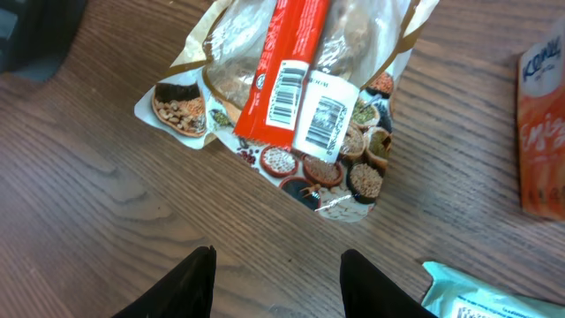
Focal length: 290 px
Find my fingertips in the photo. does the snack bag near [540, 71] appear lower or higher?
Higher
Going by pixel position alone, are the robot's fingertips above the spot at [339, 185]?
Nope
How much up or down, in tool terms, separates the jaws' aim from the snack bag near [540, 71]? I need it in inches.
Up by 2.2 inches
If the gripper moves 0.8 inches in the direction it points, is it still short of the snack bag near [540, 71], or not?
Yep
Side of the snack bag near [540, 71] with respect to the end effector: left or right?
Right
